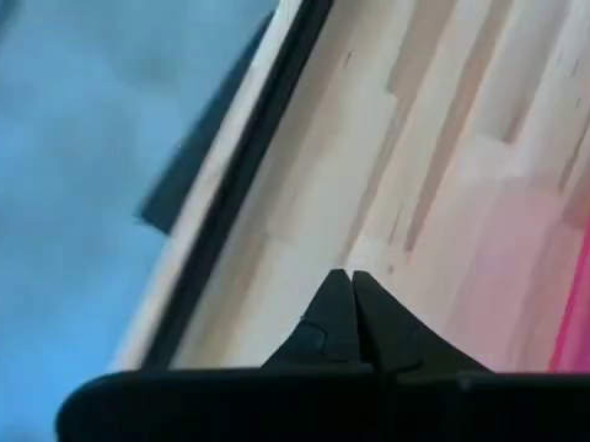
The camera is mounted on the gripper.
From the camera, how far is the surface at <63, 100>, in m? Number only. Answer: 1.501
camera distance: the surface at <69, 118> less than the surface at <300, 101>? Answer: no
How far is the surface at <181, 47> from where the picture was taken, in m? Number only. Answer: 1.444
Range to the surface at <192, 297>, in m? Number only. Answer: 0.330
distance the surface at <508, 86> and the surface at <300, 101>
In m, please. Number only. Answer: 0.175
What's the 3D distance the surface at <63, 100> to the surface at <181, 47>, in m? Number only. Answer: 0.478
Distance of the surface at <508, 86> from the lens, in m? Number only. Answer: 0.319
